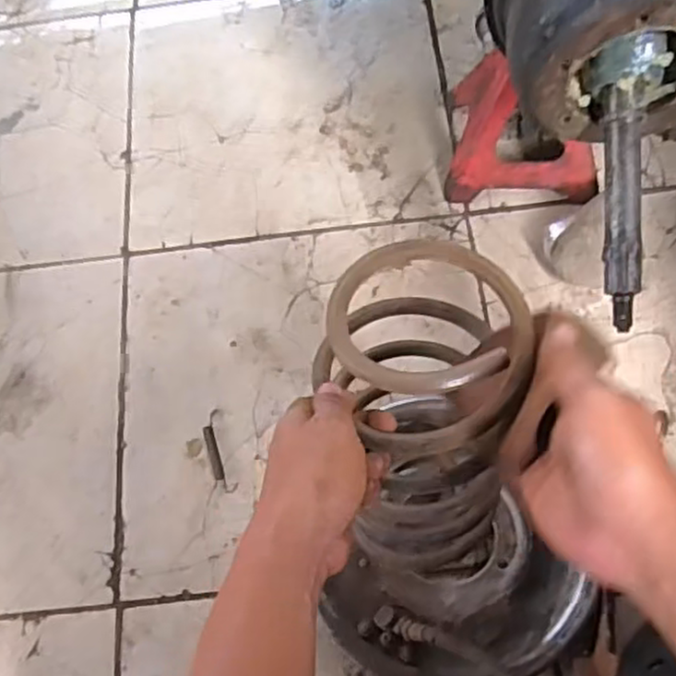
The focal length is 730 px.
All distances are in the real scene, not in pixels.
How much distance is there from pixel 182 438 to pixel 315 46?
1.821ft

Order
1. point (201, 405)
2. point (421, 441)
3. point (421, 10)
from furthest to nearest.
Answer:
point (421, 10) → point (201, 405) → point (421, 441)

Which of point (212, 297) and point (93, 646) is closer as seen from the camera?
point (93, 646)

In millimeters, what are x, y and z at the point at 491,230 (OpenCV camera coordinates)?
(176, -122, 858)

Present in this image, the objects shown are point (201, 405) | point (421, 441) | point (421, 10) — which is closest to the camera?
point (421, 441)

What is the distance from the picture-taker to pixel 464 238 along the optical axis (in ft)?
2.793

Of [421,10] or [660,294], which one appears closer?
[660,294]

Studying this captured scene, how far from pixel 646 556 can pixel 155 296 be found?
25.98 inches

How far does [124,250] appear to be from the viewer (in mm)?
885

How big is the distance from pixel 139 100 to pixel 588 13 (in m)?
0.652

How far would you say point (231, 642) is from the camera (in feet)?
1.060

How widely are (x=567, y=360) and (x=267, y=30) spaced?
79.2 cm

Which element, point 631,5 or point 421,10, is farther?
point 421,10

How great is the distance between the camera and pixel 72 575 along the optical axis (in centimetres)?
70.5

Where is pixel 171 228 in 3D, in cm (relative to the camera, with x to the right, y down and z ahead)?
(-20.1, -12.9, 89.2)

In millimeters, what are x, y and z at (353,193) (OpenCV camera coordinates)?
(18, -169, 888)

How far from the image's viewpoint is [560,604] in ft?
2.035

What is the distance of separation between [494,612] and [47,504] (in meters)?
0.459

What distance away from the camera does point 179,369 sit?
0.795m

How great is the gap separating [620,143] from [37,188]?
2.303 feet

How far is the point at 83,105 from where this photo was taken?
38.72 inches

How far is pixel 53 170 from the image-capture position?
3.113 feet

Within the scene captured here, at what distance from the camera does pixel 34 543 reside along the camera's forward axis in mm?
723
